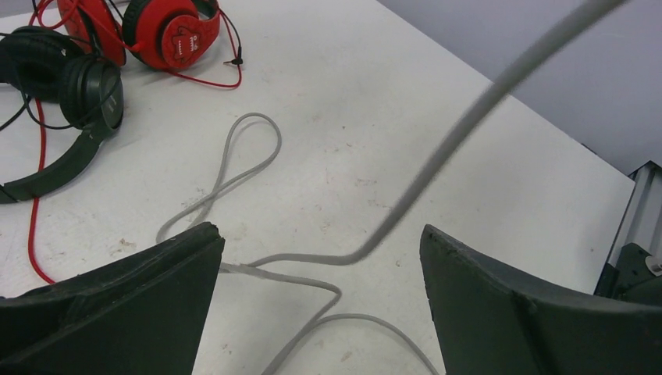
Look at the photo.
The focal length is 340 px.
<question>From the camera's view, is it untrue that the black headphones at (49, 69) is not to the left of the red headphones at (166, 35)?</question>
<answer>Yes.</answer>
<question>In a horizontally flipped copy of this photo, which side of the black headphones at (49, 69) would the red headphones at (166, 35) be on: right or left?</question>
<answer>Left.</answer>
